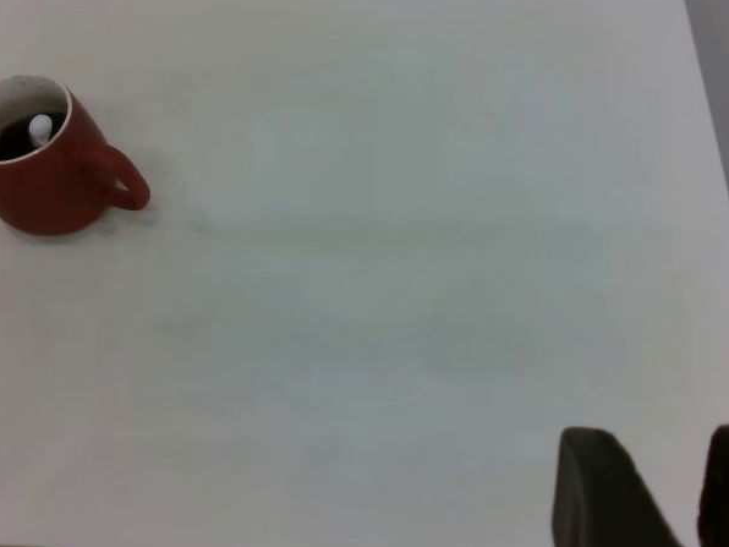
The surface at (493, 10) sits 68.1 cm from the camera.
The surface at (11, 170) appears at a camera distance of 49.8 cm.
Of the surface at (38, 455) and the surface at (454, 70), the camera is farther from the surface at (454, 70).
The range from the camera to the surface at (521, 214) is 57.4 cm.
